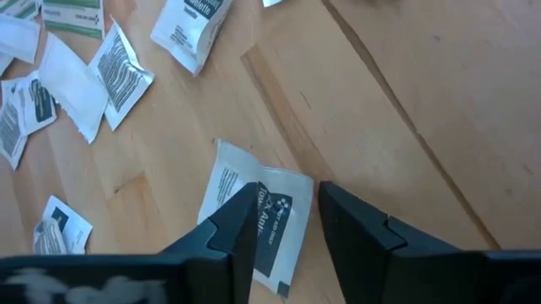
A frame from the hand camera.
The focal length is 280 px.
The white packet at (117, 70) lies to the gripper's left.
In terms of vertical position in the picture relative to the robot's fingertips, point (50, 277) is further down.
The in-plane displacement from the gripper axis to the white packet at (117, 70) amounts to 10.8cm to the left and 4.2cm up.
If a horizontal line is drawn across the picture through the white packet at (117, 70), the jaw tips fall below it.
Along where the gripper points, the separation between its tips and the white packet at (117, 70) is 8.6cm.
